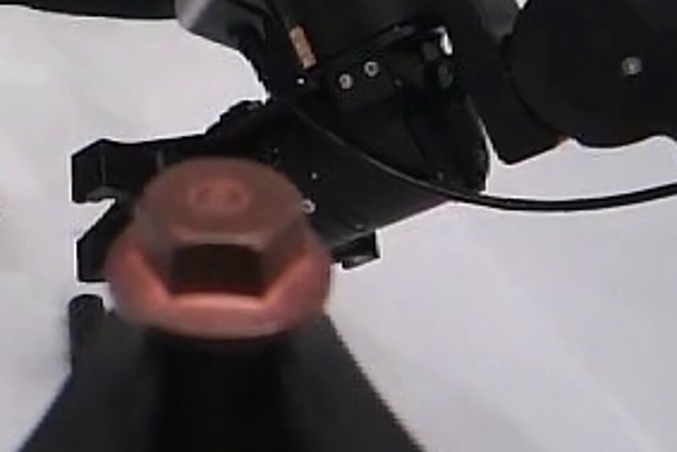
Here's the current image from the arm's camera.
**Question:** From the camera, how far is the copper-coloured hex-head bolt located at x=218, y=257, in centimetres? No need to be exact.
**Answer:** 9 cm.

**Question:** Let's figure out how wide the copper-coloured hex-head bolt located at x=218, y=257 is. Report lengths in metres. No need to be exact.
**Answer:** 0.02 m.

